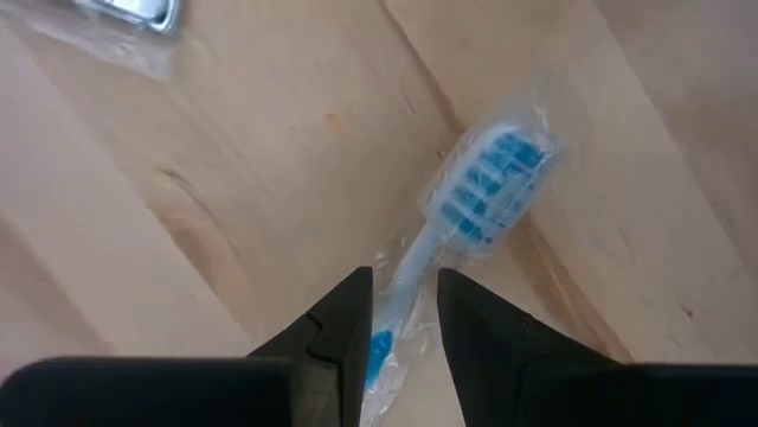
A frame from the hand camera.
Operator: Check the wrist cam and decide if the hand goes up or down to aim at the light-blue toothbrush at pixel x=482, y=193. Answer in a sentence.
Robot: In the gripper's camera frame, the direction toward the light-blue toothbrush at pixel x=482, y=193 is up.
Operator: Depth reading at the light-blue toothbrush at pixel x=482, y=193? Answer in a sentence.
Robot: The light-blue toothbrush at pixel x=482, y=193 lies at roughly 10.7cm from the camera.
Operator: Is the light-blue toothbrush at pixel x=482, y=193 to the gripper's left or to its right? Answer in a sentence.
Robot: In the photo, the light-blue toothbrush at pixel x=482, y=193 is found to the right of the gripper.
